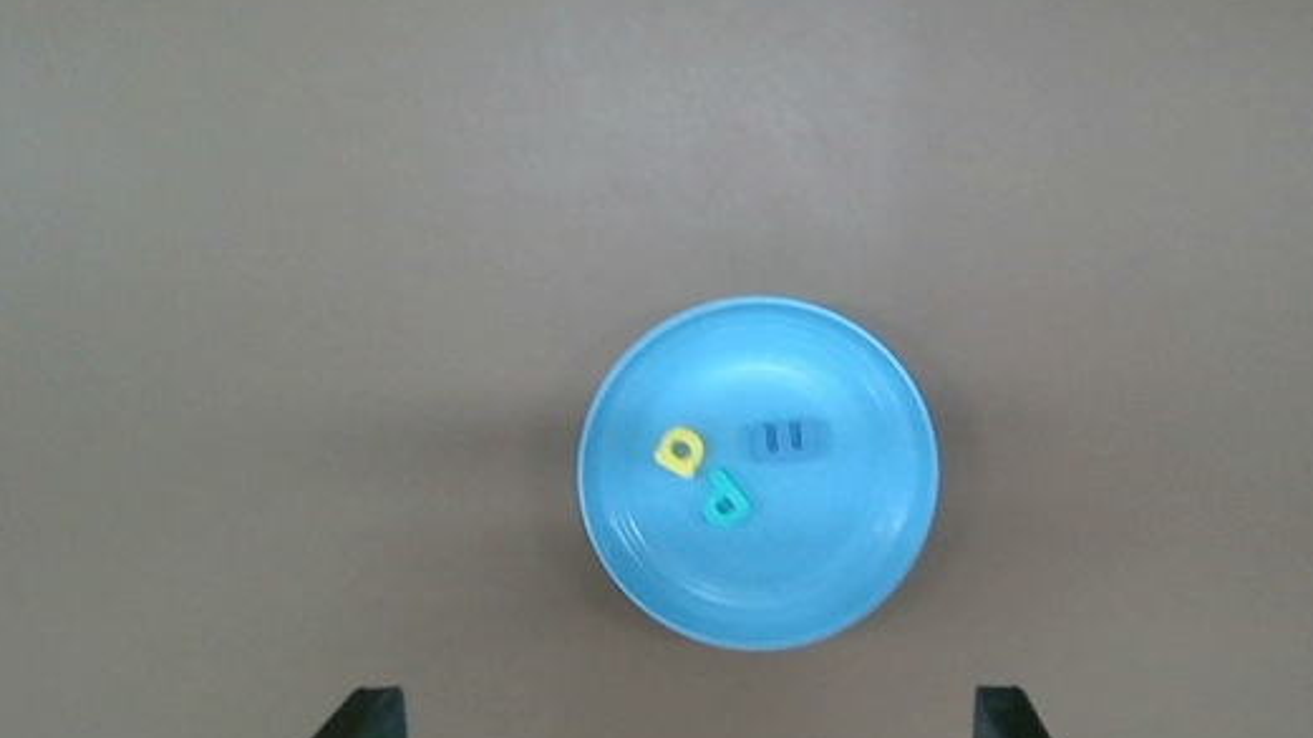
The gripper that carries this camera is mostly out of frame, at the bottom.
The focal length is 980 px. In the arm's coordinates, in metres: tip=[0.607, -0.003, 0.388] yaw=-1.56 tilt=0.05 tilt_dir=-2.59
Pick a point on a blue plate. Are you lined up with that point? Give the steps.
Blue plate: pixel (822, 557)
Where the gripper would land: (717, 362)
Offset right in the picture: about 0.058 m
Offset up in the picture: about -0.114 m
Picture right, in the arm's axes = (cos(yaw), sin(yaw)) = (cos(-1.56), sin(-1.56)) = (0.011, -1.000)
Picture up, in the arm's axes = (-sin(yaw), cos(yaw)) = (1.000, 0.011)
Move = offset right * picture right + offset up * picture up = 0.058 * (0.011, -1.000) + (-0.114) * (1.000, 0.011) = (-0.113, -0.059) m
New position = tip + move = (0.607, -0.003) + (-0.113, -0.059) = (0.494, -0.062) m
Distance to move = sqrt((-0.113)^2 + (-0.059)^2) = 0.127 m
Lined up (within 0.02 m)? 0.127 >= 0.02, so no
